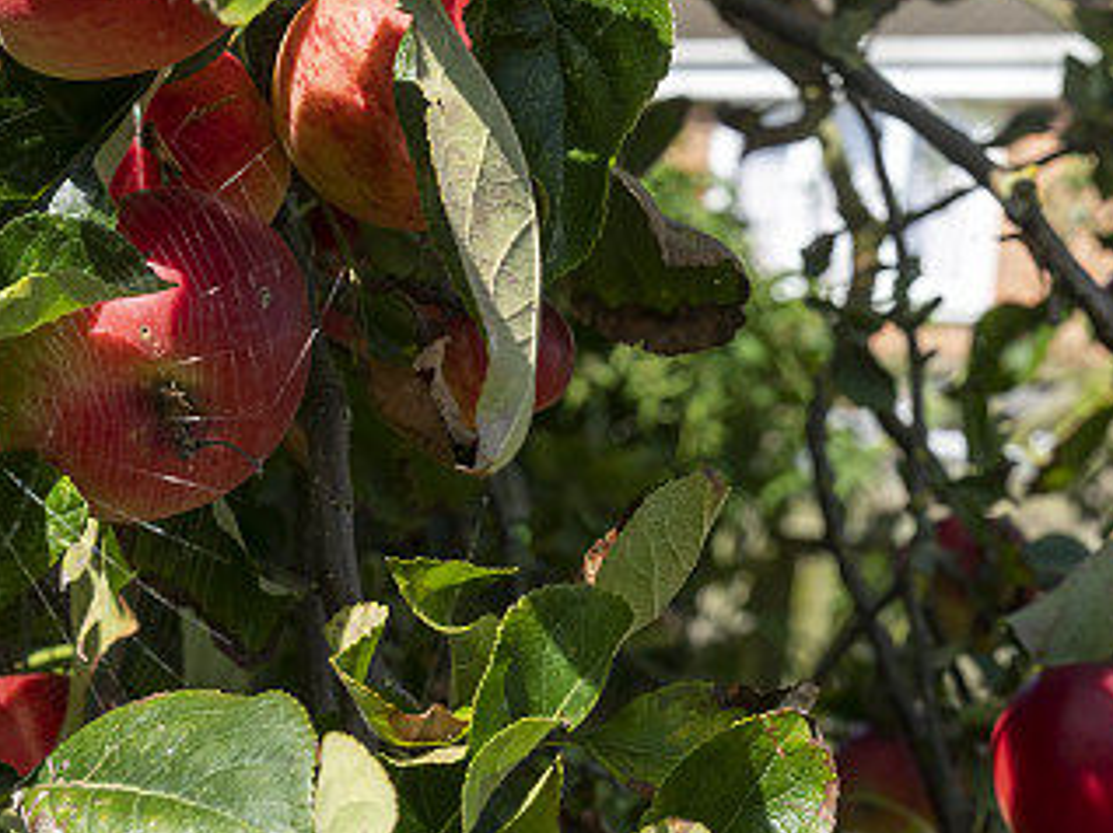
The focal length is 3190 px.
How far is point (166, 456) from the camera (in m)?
0.68
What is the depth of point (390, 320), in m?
0.81
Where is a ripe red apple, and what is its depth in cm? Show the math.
Position in the image: (173, 365)
Endpoints: (85, 498), (264, 229)
Apparent size = sqrt((264 - 85)^2 + (498 - 229)^2) = 323 px
True size: about 6.8 cm
Depth = focal length * true size / apparent size = 3190 * 6.8 / 323 = 67.2 cm
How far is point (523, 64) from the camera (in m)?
0.67
